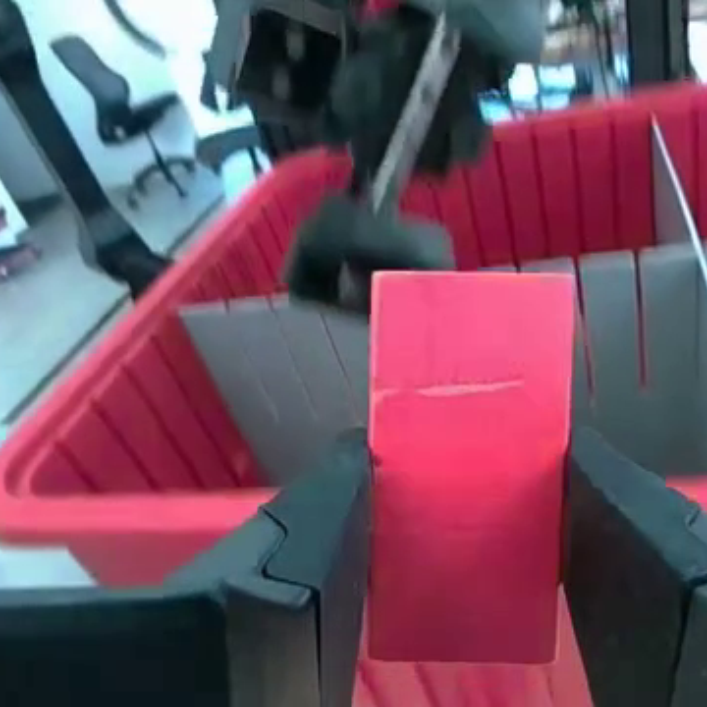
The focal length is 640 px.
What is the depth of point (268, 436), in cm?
46.2
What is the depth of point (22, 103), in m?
0.696
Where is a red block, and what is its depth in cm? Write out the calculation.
Pixel: (468, 326)
Edge pixels: (466, 660), (473, 273)
Size in the image = √((473 − 466)² + (660 − 273)²) = 387 px
Real size ≈ 6.1 cm
Distance = focal length × real size / size in the image = 640 × 6.1 / 387 = 10.1 cm
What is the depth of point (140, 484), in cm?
36.4
